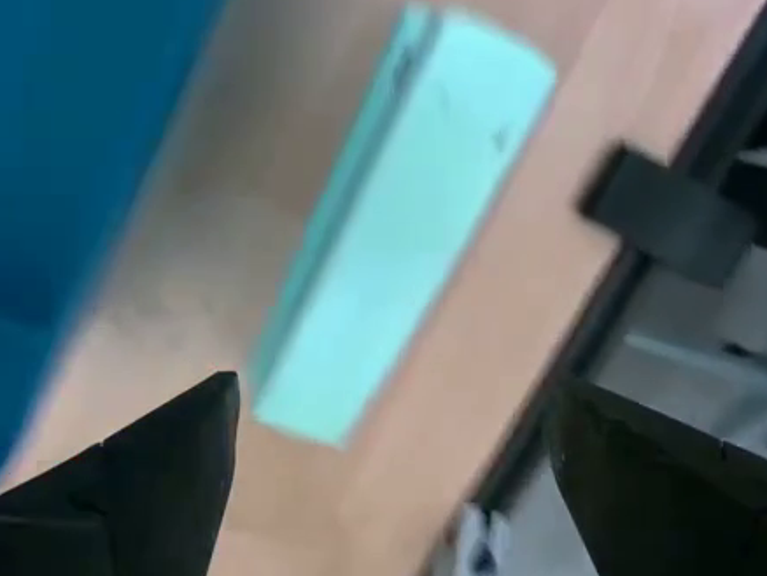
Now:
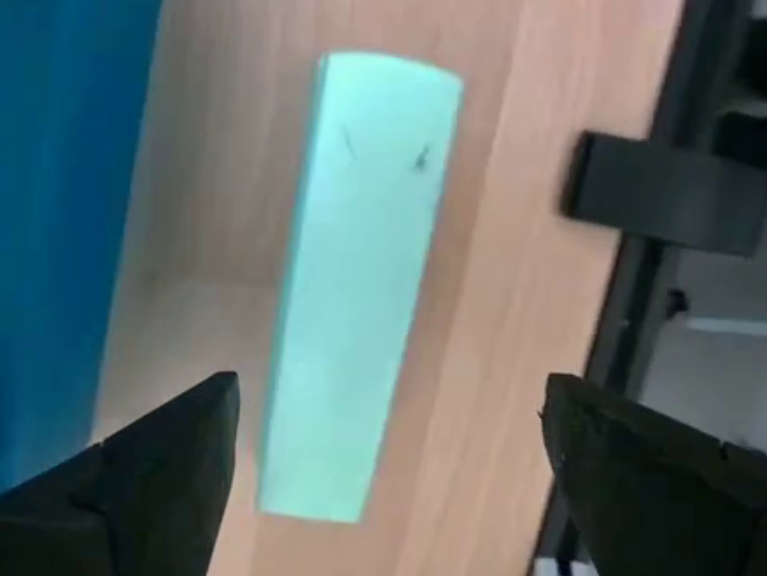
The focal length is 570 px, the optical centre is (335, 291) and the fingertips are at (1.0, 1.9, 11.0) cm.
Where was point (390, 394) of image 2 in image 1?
[404, 338]
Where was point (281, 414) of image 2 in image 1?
[301, 338]
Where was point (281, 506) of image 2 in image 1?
[273, 416]
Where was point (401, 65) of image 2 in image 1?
[510, 48]
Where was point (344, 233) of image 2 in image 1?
[410, 186]
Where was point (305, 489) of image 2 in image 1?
[298, 407]
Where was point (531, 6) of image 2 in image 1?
[608, 13]
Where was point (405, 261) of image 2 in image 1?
[456, 224]
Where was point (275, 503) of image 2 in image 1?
[269, 412]
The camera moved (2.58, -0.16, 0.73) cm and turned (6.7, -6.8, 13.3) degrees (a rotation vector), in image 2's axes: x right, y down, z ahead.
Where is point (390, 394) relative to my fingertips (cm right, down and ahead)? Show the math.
In image 1: (404, 338)
Lens distortion: small
With the camera's turn undone = (404, 338) rotated by (-6.7, 6.8, -13.3) degrees = (492, 381)
Disparity in x = 492 - 390 = 102 px
Pixels from centre = 492 - 335 = 157 px
Depth = (focal length × move right - pixels from centre × move ahead) / disparity = (570 × 2.58 - 157 × 0.73) / 102 = (1470.6 - 114.61) / 102 = 1355.99 / 102 = 13.3 cm
Right of the camera = (x - centre x) × depth / focal length = (390 - 335) × 13.3 / 570 = 1.3 cm
Down from the camera = (y - centre y) × depth / focal length = (394 - 291) × 13.3 / 570 = 2.4 cm
From the fingertips = (right, down, depth) - fingertips = (1.3, 2.4, 13.3) - (1.0, 1.9, 11.0) = (0.3, 0.5, 2.3) cm
Between the fingers? no
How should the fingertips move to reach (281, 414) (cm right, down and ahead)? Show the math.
In image 1: (301, 338)
Lens distortion: small
With the camera's turn undone = (301, 338) rotated by (-6.7, 6.8, -13.3) degrees = (388, 404)
Disparity in x = 388 - 281 = 107 px
Pixels from centre = 388 - 335 = 53 px
Depth = (focal length × move right - pixels from centre × move ahead) / disparity = (570 × 2.58 - 53 × 0.73) / 107 = (1470.6 - 38.69) / 107 = 1431.91 / 107 = 13.4 cm
Right of the camera = (x - centre x) × depth / focal length = (281 - 335) × 13.4 / 570 = -1.3 cm
Down from the camera = (y - centre y) × depth / focal length = (414 - 291) × 13.4 / 570 = 2.9 cm
From the fingertips = (right, down, depth) - fingertips = (-1.3, 2.9, 13.4) - (1.0, 1.9, 11.0) = (-2.3, 1.0, 2.4) cm
Between the fingers? no
